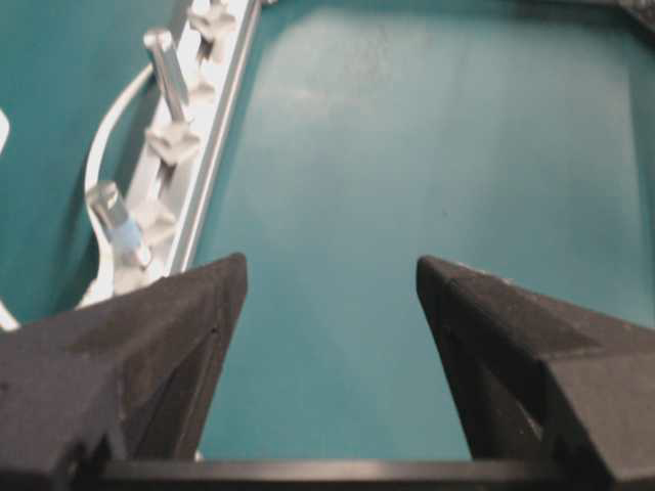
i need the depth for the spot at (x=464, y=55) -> Approximately 37.8 centimetres.
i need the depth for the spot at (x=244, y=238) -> Approximately 32.3 centimetres.
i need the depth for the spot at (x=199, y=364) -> Approximately 13.5 centimetres.
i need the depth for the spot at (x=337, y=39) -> Approximately 38.6 centimetres.
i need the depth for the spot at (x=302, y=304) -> Approximately 30.6 centimetres.
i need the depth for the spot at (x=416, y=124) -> Approximately 35.5 centimetres.
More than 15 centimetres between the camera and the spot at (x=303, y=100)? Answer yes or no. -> Yes.
